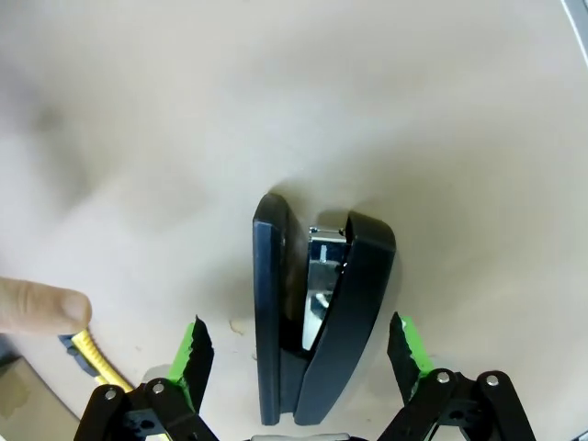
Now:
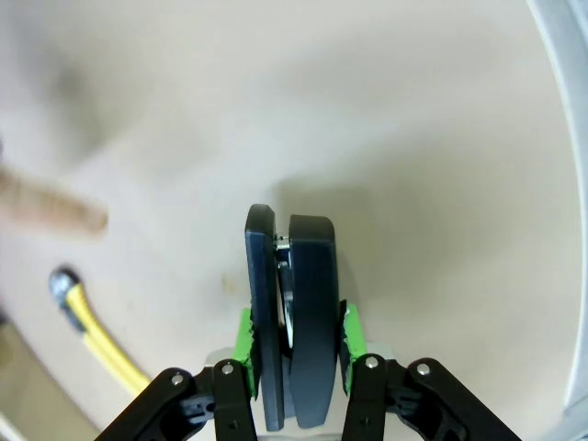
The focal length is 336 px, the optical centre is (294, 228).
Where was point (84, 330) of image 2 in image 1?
[95, 371]
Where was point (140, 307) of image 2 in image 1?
[148, 352]
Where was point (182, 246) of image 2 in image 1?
[185, 297]
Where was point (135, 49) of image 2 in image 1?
[110, 84]
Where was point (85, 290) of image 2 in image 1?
[92, 335]
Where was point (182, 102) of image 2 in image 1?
[167, 144]
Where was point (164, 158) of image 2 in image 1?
[155, 206]
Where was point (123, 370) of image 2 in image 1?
hidden
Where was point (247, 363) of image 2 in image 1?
on the gripper
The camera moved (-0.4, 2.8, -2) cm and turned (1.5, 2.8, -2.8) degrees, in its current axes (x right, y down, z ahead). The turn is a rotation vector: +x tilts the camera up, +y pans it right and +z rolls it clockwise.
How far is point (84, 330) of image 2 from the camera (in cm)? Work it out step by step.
In image 1: (95, 371)
Lens distortion: too large to triangulate
Estimated depth ≈ 21.4 cm
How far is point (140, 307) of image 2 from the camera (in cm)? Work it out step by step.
In image 1: (148, 352)
Lens distortion: too large to triangulate
Estimated depth ≈ 21.1 cm
